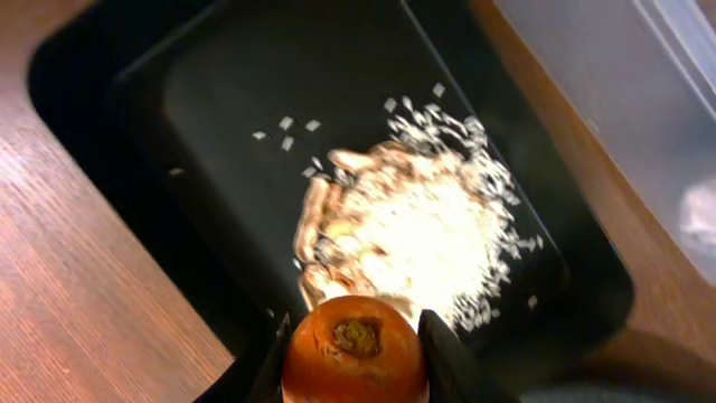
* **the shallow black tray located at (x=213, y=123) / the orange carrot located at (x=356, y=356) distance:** 17 cm
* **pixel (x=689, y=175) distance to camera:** 23 cm
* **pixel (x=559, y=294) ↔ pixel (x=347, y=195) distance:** 15 cm
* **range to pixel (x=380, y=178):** 21 cm
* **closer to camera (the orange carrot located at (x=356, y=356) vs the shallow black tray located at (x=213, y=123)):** the orange carrot
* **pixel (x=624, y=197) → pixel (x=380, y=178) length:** 16 cm
